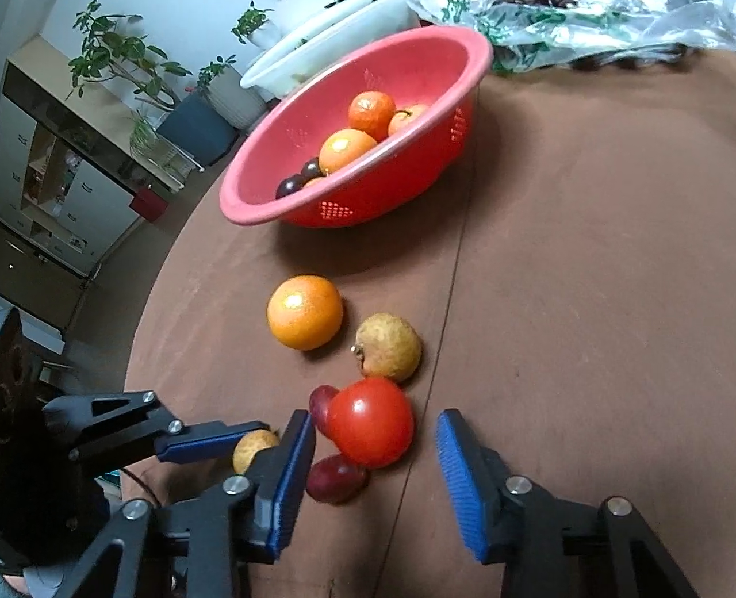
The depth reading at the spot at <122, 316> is eighty-one inches.
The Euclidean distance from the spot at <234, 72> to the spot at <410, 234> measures ninety-one inches.
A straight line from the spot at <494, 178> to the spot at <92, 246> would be one hundred ninety inches long.
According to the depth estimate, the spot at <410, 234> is seven inches from the camera.
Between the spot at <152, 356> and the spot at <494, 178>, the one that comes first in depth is the spot at <494, 178>.
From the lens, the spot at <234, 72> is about seventy inches away.
